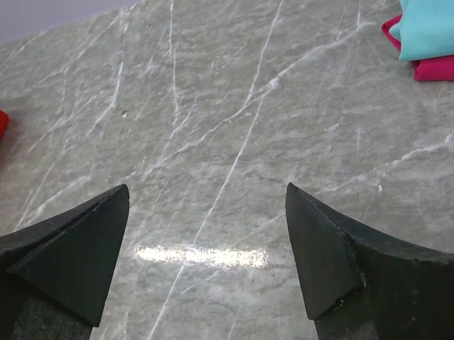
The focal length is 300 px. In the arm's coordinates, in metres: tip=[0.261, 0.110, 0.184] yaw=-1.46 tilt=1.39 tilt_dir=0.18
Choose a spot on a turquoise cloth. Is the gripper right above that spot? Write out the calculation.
Turquoise cloth: pixel (424, 30)
Where the gripper would land: (278, 256)
Offset right in the image ≈ 0.176 m
Offset up in the image ≈ 0.200 m
Image right, in the arm's axes = (cos(yaw), sin(yaw)) = (cos(-1.46), sin(-1.46)) = (0.111, -0.994)
Image up, in the arm's axes = (-sin(yaw), cos(yaw)) = (0.994, 0.111)
Move = offset right × image right + offset up × image up = 0.176 × (0.111, -0.994) + 0.200 × (0.994, 0.111) = (0.218, -0.153) m
Target = tip + move = (0.261, 0.110) + (0.218, -0.153) = (0.479, -0.043) m
Distance to move = √(0.218² + (-0.153)²) = 0.266 m
Lined up (within 0.02 m)? 0.266 ≥ 0.02, so no
